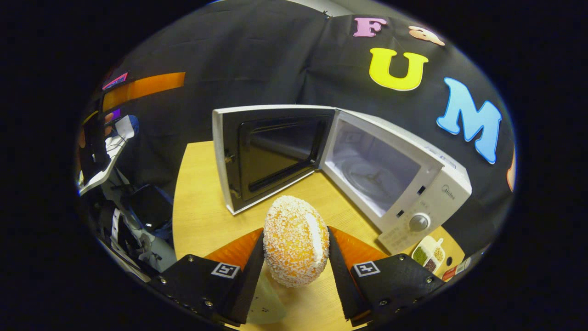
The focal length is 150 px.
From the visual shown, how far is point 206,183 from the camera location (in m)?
0.358

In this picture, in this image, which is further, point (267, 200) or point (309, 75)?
point (309, 75)

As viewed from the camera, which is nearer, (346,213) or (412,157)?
(412,157)

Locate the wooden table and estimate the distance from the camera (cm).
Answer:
(202, 207), 28.9 cm

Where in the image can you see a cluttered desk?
(105, 156)

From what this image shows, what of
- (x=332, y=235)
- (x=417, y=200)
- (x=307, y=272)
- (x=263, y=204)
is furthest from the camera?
(x=263, y=204)

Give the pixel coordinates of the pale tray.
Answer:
(268, 303)

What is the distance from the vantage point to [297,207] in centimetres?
13.4

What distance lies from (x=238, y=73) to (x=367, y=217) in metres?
1.305

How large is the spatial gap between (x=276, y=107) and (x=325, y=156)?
26.8 cm

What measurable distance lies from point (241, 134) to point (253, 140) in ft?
0.102

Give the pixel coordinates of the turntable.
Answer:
(372,172)

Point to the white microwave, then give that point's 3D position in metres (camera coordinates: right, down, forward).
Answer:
(413, 193), at (0.216, 0.050, 0.200)

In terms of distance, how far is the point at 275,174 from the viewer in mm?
344

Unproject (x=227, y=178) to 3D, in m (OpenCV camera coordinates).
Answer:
(-0.113, 0.018, 0.229)

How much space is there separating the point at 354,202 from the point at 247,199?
0.285 meters

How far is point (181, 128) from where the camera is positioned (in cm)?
80.8

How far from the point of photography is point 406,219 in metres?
0.209

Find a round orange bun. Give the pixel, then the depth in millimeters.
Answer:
(296, 246), 104 millimeters

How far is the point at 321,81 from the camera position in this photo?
80.6 cm

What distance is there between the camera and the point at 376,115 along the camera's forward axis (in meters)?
0.651

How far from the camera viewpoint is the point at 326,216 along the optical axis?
0.331 meters

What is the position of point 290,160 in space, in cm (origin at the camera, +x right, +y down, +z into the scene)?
(-1.0, -2.5, 36.5)
